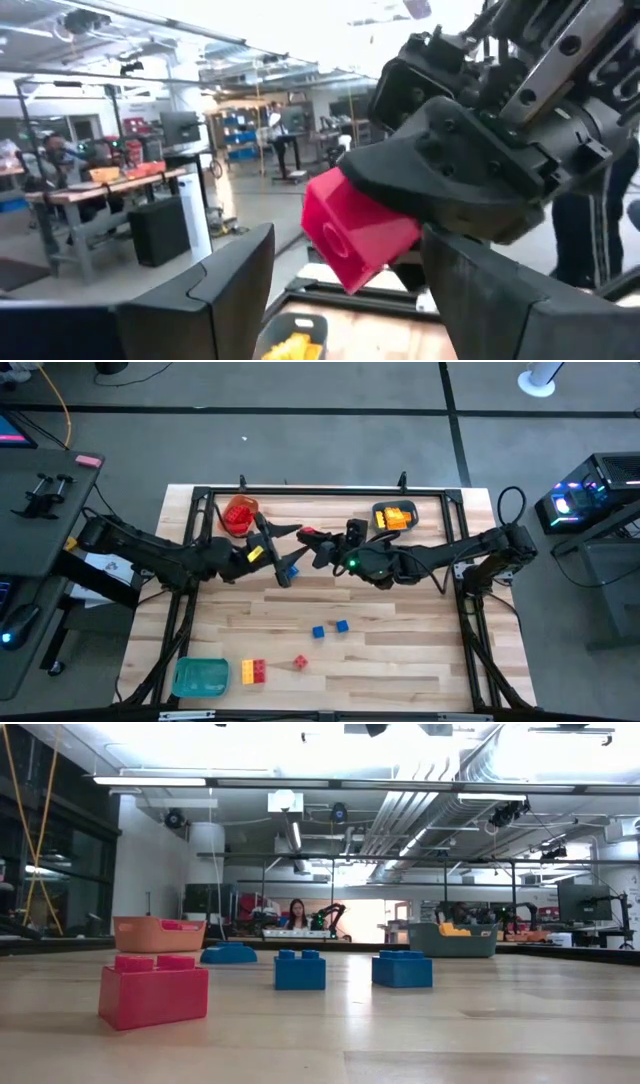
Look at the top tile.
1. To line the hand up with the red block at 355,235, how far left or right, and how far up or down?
right 0.1 cm, up 0.2 cm
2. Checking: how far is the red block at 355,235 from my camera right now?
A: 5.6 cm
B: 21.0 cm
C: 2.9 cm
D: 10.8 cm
D: 10.8 cm
